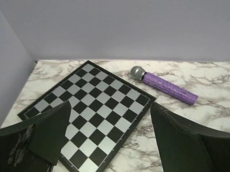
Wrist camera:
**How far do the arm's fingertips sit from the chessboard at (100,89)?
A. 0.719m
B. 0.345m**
B

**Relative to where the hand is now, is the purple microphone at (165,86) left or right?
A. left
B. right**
B

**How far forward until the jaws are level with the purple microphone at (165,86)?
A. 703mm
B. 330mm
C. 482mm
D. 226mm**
D

